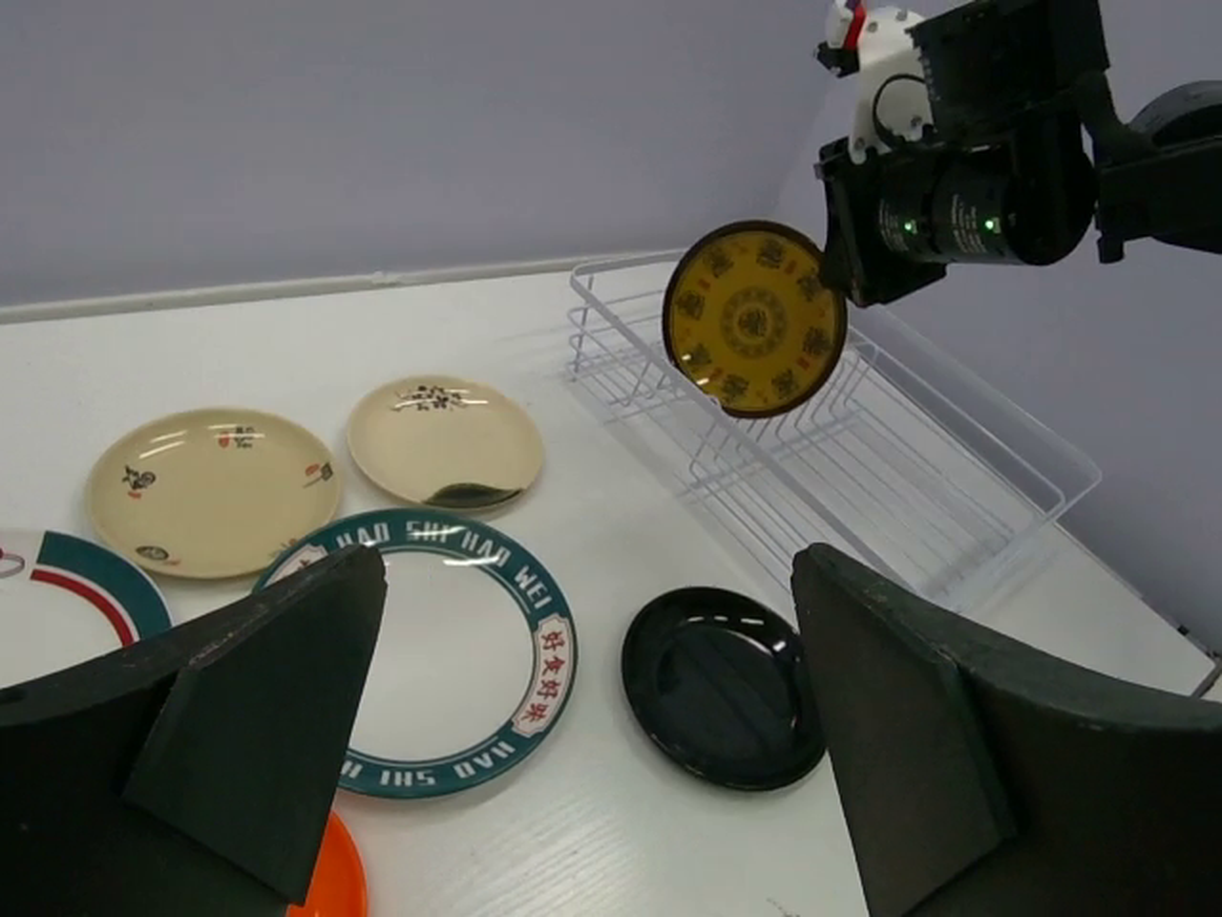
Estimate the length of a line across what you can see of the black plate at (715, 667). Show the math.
Actual size ≈ 14.0 cm
Opposite edges: (696, 590), (741, 787)
Apparent size = √((741 − 696)² + (787 − 590)²) = 202 px
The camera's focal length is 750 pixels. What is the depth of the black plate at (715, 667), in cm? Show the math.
Distance from the camera = focal length × actual size / apparent size = 750 × 14.0 / 202 = 52.0 cm
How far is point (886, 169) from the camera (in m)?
0.404
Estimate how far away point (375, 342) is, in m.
0.660
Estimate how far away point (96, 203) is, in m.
0.563
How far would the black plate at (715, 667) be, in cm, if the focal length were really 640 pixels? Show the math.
Distance from the camera = focal length × actual size / apparent size = 640 × 14.0 / 202 = 44.4 cm
